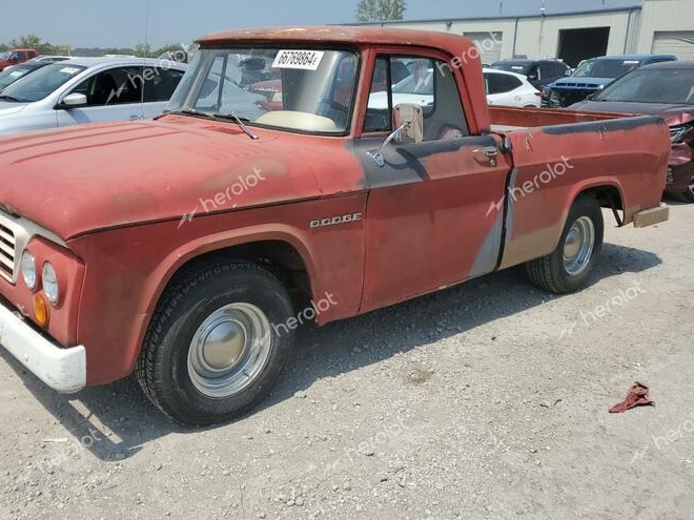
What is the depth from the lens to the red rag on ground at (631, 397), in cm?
368.2
